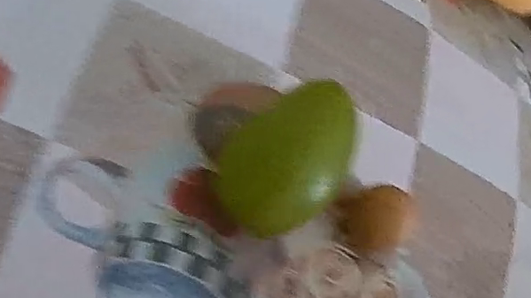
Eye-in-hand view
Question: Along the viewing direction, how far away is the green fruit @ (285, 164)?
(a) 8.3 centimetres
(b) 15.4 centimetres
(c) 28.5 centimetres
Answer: b

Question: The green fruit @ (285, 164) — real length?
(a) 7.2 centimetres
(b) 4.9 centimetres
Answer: b

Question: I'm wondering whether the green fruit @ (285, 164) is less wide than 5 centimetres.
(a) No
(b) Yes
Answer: b

